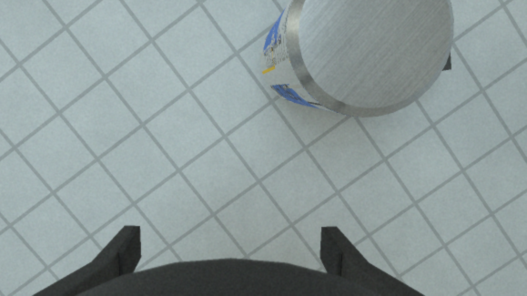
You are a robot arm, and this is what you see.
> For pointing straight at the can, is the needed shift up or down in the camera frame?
Up
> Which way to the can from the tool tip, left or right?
Right
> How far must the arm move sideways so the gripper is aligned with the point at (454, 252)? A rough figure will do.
18 centimetres to the right
